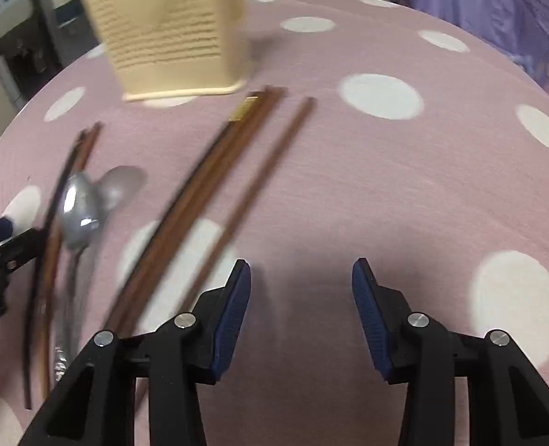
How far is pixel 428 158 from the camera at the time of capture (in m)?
0.164

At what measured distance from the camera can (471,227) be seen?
135mm

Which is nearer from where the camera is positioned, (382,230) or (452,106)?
(382,230)

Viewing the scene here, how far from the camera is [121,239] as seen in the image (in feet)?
0.512

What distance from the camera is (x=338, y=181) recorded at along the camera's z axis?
162mm

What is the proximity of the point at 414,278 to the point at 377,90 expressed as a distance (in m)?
0.163

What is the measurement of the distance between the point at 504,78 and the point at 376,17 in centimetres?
20.9

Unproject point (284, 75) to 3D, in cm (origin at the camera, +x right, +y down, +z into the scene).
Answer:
(0.7, -13.3, 23.3)

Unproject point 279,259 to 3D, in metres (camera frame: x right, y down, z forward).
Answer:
(0.002, 0.018, 0.140)

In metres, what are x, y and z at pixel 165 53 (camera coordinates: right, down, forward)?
(-0.097, -0.139, 0.198)

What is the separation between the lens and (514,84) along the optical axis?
211mm

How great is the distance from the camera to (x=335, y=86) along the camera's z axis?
216 millimetres

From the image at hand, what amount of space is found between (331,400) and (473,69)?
0.343 metres

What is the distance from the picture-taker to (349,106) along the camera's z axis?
200 mm

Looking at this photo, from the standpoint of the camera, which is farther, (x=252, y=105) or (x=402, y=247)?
(x=252, y=105)

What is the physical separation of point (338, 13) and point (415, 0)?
37.2cm

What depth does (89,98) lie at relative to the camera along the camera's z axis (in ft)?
0.882

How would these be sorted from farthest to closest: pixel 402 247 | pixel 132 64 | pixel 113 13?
pixel 132 64
pixel 113 13
pixel 402 247

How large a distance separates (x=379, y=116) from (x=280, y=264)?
5.25 inches

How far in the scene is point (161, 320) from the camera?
0.128 metres

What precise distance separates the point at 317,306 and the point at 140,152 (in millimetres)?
168

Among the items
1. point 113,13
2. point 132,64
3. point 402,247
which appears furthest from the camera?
point 132,64
